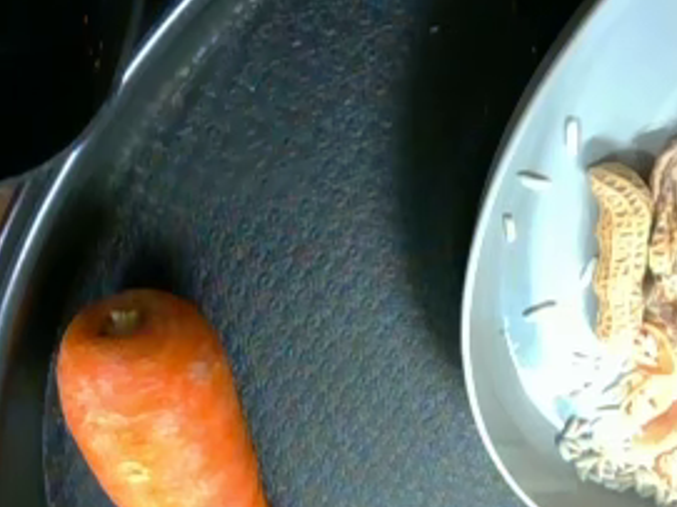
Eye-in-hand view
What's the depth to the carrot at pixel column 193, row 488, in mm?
Depth: 154 mm.
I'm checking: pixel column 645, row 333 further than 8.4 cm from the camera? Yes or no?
Yes
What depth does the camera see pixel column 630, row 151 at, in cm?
Roughly 17 cm from the viewpoint.
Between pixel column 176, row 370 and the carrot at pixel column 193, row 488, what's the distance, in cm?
3 cm or so.
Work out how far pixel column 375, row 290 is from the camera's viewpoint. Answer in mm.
The camera is 178 mm from pixel column 375, row 290.
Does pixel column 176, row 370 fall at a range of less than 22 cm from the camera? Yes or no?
Yes
